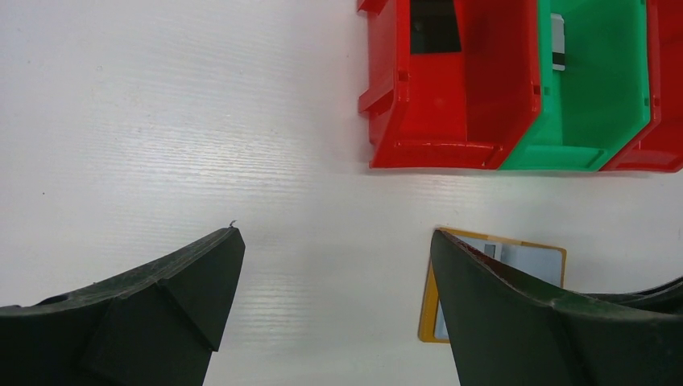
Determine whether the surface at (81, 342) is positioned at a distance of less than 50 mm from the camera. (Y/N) N
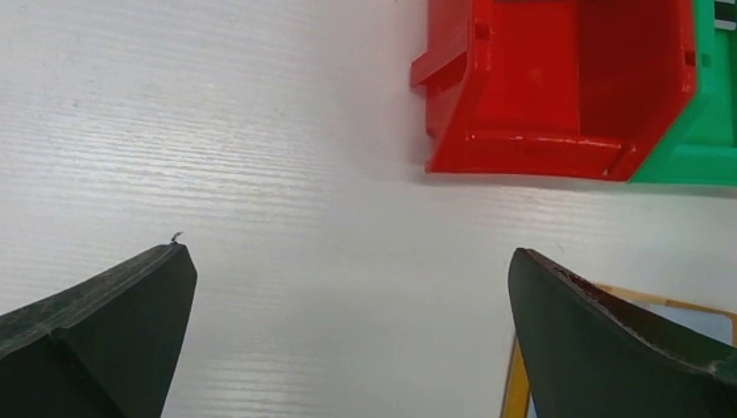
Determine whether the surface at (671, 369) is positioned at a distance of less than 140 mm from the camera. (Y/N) Y
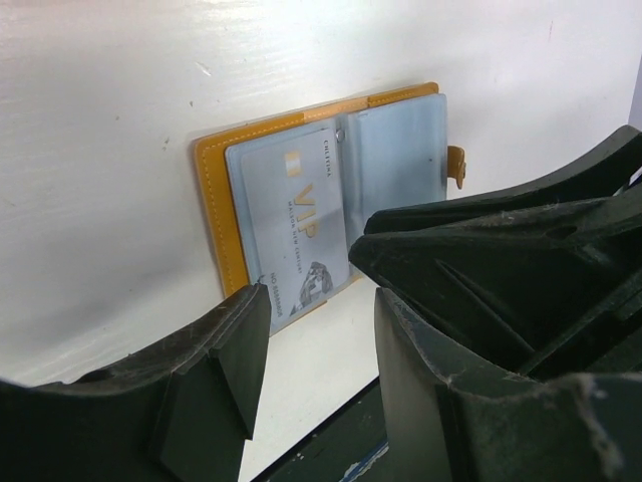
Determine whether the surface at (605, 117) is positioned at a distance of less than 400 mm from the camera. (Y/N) N
